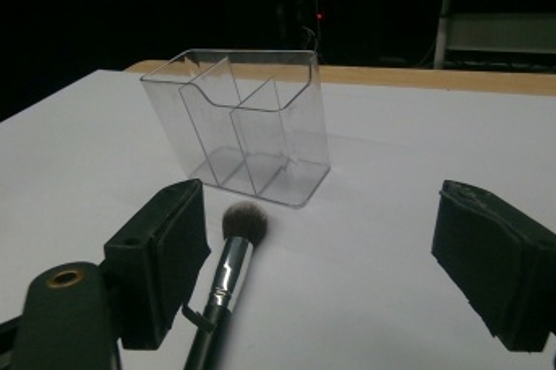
**Planning a pinch grasp on the organiser at x=245, y=122: how wide is it?**
about 132 mm

